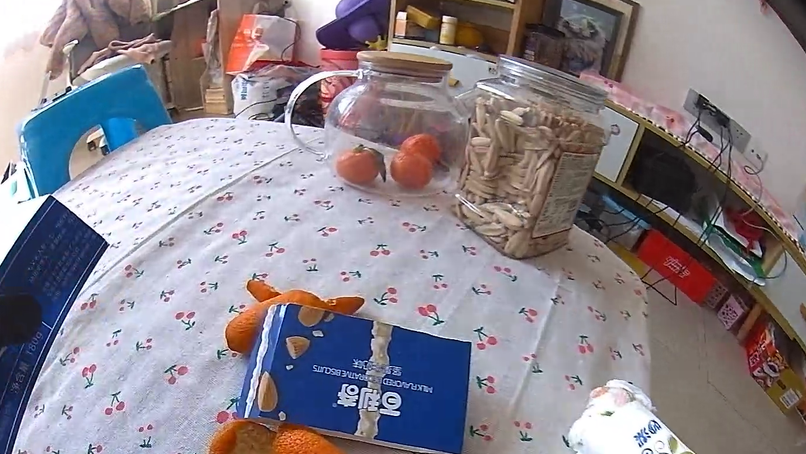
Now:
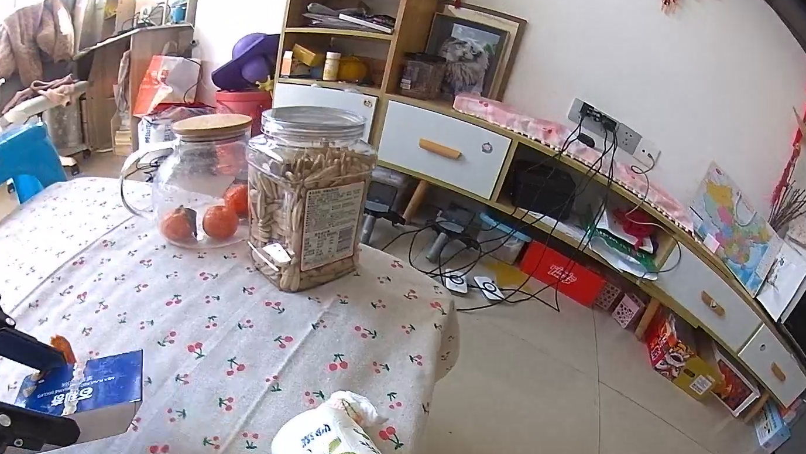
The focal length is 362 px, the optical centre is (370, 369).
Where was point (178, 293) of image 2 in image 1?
[383, 242]
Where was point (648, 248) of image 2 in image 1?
[758, 252]
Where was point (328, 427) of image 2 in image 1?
[657, 424]
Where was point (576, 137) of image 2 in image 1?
[697, 130]
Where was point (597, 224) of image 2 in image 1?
[713, 221]
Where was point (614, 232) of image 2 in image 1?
[728, 231]
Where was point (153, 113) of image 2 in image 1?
[249, 71]
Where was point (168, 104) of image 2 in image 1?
[265, 62]
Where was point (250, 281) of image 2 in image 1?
[467, 239]
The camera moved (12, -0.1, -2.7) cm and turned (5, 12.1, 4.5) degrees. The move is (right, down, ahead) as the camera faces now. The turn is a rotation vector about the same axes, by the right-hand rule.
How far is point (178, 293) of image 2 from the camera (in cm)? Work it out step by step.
In image 1: (383, 242)
Lens distortion: too large to triangulate
Depth by eye ≈ 28.5 cm
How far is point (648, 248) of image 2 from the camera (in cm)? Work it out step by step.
In image 1: (758, 252)
Lens distortion: too large to triangulate
Depth by eye ≈ 79.0 cm
